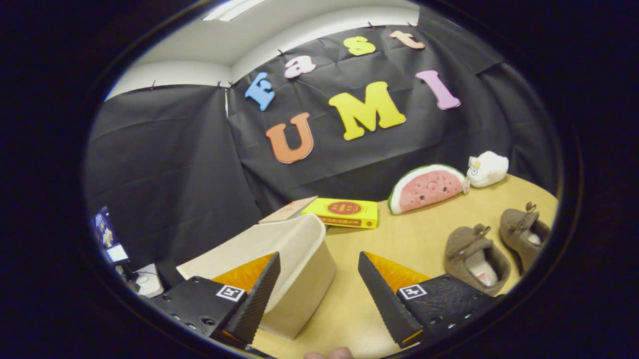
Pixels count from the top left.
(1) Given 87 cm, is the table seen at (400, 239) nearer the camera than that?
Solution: Yep.
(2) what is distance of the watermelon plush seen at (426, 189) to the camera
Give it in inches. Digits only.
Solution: 18.6
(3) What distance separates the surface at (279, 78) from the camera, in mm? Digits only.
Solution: 898
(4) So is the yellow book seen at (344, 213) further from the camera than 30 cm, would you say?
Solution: Yep.
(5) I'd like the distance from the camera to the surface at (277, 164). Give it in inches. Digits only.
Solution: 41.3
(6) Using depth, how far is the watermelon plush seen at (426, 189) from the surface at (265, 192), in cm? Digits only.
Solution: 99.2
